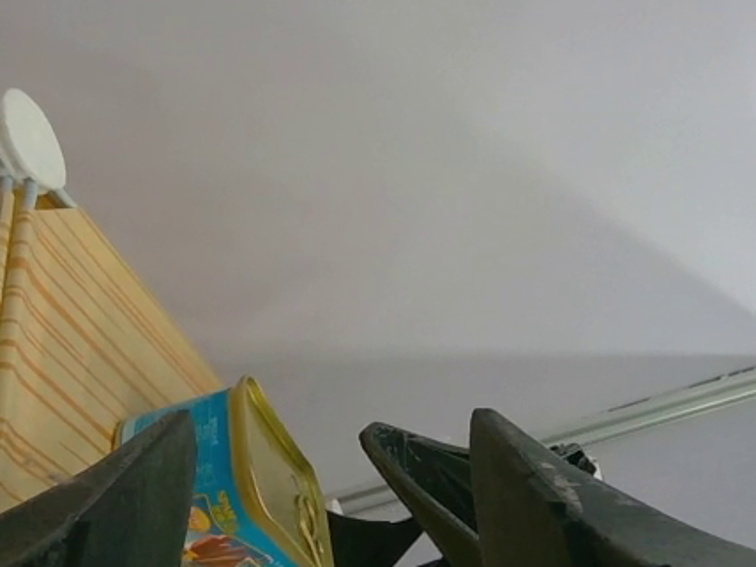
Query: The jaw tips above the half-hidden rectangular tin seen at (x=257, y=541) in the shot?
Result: yes
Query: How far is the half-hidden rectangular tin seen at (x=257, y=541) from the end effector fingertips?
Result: about 0.100 metres
